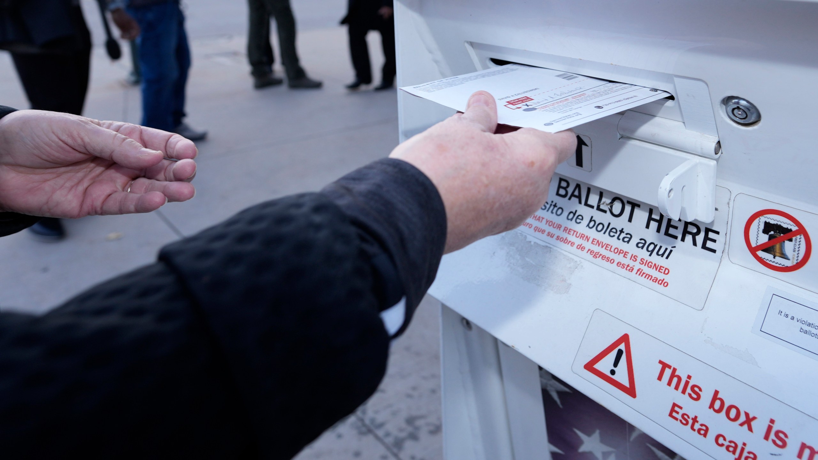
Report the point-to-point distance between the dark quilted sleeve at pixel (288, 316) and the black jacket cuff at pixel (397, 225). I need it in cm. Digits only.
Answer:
11.0
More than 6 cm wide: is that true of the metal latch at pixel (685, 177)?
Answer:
yes
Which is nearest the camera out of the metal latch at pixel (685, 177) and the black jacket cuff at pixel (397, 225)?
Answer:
black jacket cuff
